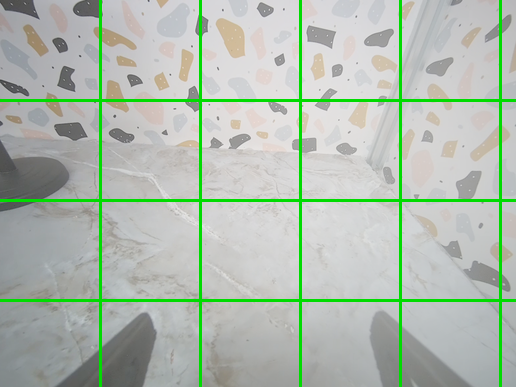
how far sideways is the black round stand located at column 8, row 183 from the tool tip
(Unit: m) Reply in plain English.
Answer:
The lateral shift required before the jaws line up with the black round stand located at column 8, row 183 is 0.330 meters left.
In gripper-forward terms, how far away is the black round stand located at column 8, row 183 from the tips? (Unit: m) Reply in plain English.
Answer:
Only counting the approach direction, the black round stand located at column 8, row 183 is forward of the fingertip plane by 0.209 meters.
